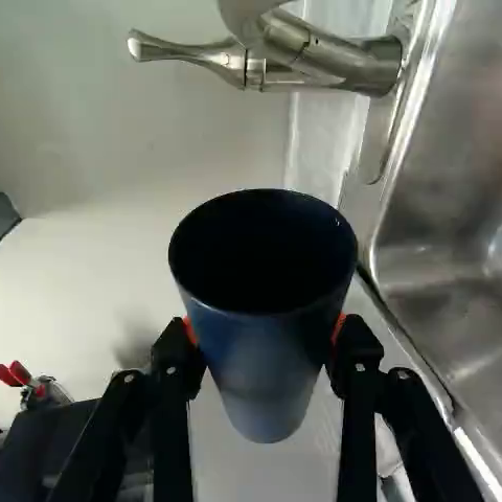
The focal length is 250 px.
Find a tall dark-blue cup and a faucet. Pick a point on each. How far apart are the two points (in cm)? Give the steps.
Tall dark-blue cup: at (261, 258), depth: about 16.8 cm
Faucet: at (276, 51), depth: about 18.4 cm
Gap across the image: about 15.5 cm
Depth gap = 18.4 - 16.8 = 1.6 cm
Distance = sqrt(gap across the image^2 + depth gap^2) = sqrt(15.5^2 + 1.6^2) = 15.6 cm
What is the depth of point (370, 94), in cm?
28.5
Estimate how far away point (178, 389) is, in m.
0.113
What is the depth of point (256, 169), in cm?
42.5
